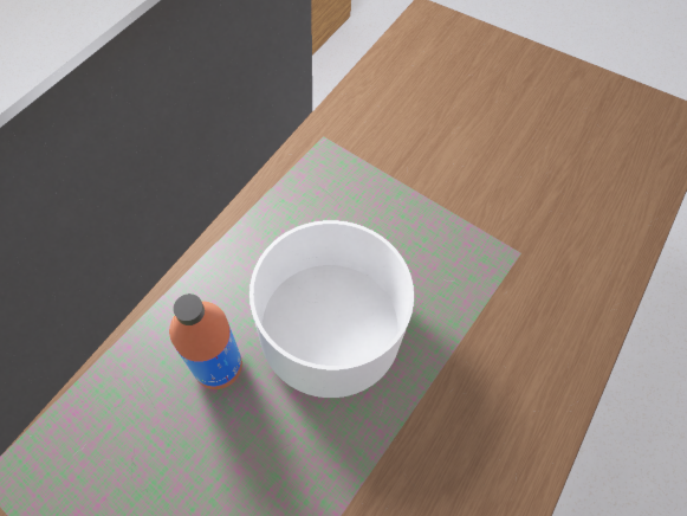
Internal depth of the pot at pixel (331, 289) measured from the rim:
4.4 in
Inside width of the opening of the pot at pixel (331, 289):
7.2 in
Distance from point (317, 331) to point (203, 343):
7.7 in
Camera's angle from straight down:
29°
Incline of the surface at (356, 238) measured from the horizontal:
90°
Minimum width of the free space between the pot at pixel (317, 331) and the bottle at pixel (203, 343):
1.1 in
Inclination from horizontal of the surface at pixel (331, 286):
0°
